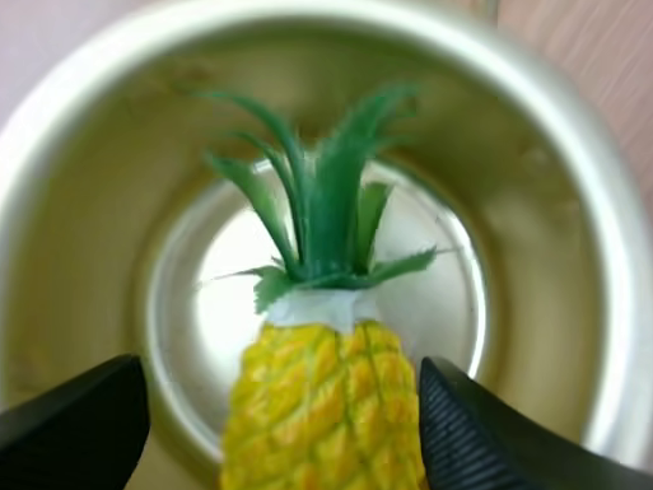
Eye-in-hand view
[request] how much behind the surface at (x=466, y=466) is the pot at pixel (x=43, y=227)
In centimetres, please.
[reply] 4.3 cm
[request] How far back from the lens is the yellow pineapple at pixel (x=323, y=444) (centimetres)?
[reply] 10.9 cm
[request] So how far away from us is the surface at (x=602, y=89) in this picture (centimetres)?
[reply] 16.5 cm
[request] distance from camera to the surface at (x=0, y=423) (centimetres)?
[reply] 8.0 cm
